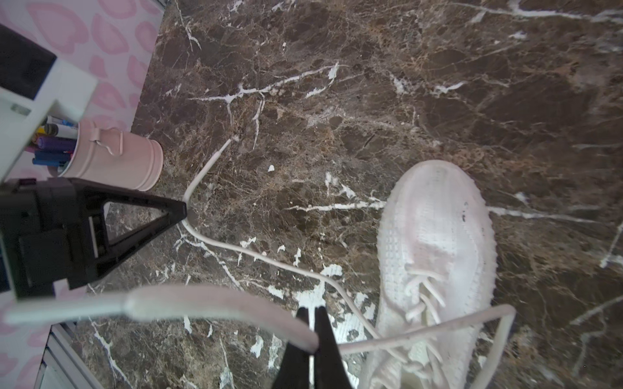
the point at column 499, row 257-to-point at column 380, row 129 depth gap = 5.7 centimeters
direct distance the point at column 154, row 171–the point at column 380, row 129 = 38.3 centimeters
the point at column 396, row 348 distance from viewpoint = 15.7 centimeters
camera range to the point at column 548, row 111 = 19.0 centimeters
